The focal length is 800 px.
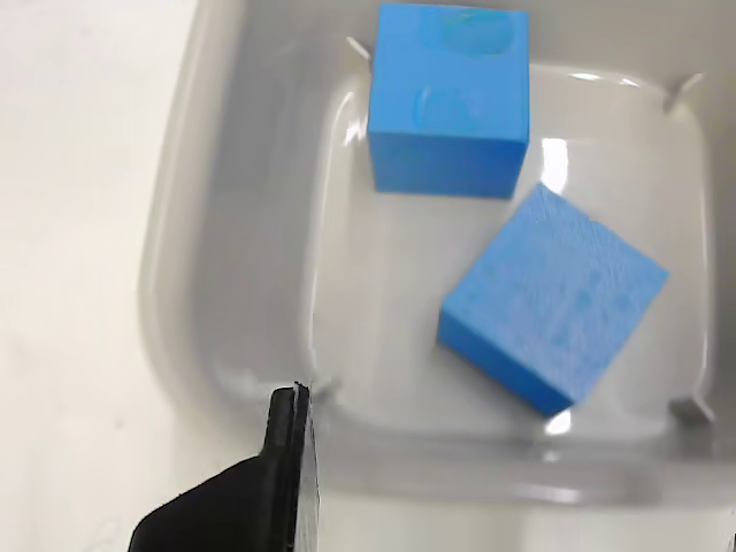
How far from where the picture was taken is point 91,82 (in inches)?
11.63

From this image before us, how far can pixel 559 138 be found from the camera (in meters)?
0.280

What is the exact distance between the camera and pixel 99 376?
264 mm

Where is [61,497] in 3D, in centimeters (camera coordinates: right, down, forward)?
(-11.8, 7.9, 25.2)

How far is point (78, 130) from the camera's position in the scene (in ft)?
0.952

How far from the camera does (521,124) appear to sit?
228 mm

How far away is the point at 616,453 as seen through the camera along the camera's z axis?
9.81 inches

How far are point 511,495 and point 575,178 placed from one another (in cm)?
11.3

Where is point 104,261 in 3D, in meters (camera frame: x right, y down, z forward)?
(-0.105, -0.006, 0.275)

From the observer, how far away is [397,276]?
0.269m

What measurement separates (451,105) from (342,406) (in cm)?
10.3

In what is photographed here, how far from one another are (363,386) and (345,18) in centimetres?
12.5

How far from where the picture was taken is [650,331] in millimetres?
261

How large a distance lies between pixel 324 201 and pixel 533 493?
0.123 metres

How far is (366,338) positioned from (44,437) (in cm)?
12.5

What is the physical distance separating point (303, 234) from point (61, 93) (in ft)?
0.417

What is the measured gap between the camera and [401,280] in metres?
0.268

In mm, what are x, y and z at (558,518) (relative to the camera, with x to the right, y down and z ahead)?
(55, 79, 245)
